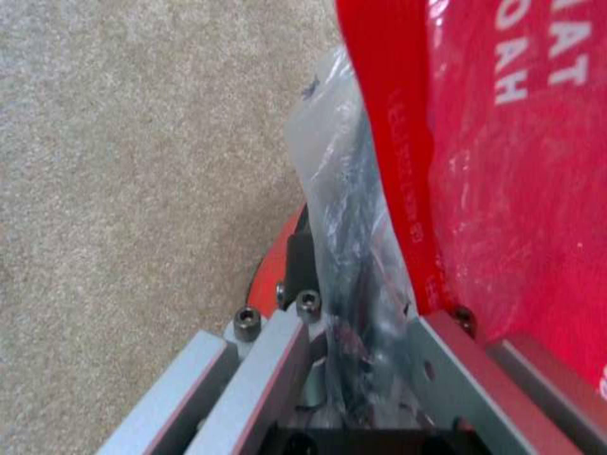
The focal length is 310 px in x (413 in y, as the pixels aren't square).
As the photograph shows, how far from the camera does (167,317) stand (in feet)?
0.924

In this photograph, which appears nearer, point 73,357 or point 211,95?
point 73,357

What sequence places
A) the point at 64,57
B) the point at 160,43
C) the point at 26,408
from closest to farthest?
1. the point at 26,408
2. the point at 64,57
3. the point at 160,43

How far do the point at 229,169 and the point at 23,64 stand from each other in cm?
18.3

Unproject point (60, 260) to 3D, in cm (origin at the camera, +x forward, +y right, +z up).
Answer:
(25.2, -20.1, -2.0)

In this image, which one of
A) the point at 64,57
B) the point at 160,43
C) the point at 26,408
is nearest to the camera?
the point at 26,408

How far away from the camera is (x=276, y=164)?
0.345 m

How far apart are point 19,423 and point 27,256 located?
95 millimetres

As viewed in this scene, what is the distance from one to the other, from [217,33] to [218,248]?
0.584 feet

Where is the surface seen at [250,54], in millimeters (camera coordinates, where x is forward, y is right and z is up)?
(348, -59, 149)

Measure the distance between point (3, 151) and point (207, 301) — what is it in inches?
7.36

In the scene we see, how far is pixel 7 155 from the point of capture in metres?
0.246

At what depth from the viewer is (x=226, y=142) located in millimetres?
323

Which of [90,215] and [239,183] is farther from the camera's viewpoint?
[239,183]

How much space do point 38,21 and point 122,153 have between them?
0.358 feet

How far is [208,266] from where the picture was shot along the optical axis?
0.301 meters

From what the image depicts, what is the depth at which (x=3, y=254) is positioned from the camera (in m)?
0.238

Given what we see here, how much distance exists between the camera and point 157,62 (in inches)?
11.95

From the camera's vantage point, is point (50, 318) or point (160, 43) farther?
point (160, 43)

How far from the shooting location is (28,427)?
23.4 cm

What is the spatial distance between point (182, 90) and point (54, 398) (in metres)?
0.231

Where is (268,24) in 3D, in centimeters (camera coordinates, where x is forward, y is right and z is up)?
(36.2, -4.1, 18.1)

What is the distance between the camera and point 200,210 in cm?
30.4
